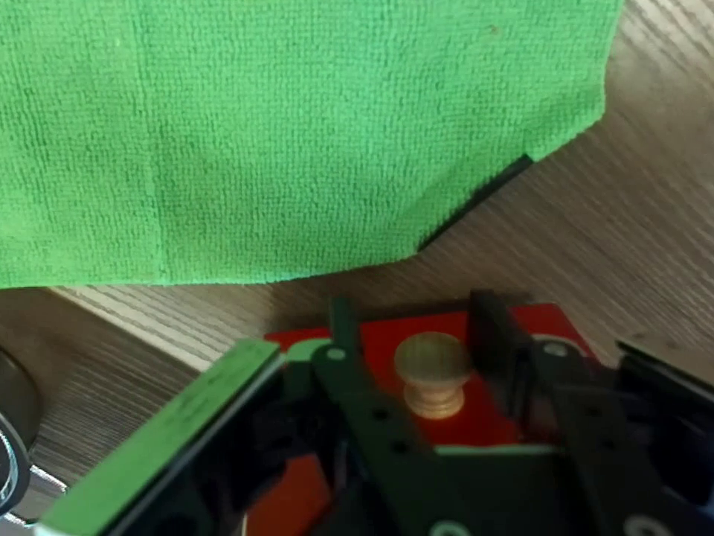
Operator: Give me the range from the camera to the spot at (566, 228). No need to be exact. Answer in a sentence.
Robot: From where the picture was taken, the spot at (566, 228) is about 21 centimeters away.
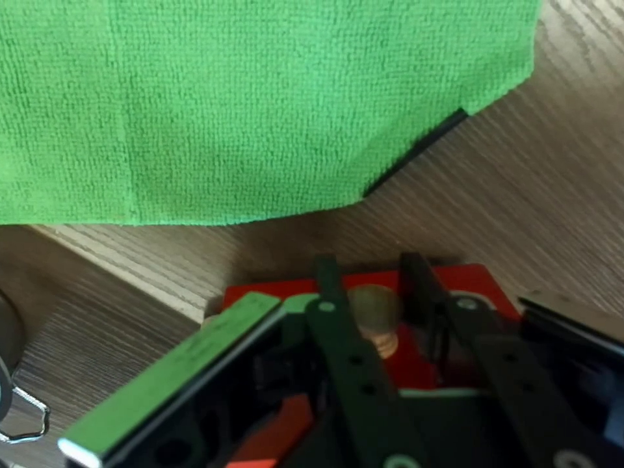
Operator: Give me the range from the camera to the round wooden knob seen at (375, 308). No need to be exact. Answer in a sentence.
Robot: From where the picture was taken, the round wooden knob seen at (375, 308) is about 13 centimeters away.
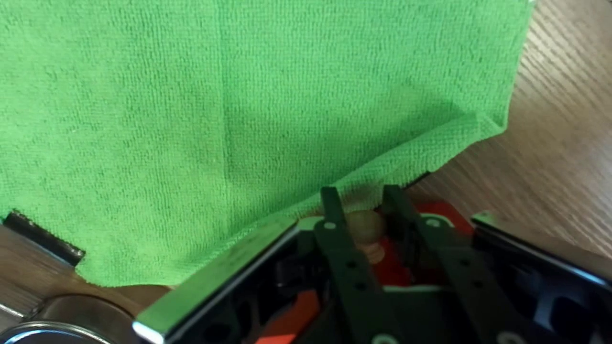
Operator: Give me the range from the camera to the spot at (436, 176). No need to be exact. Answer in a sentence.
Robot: From where the picture was taken, the spot at (436, 176) is about 20 centimeters away.
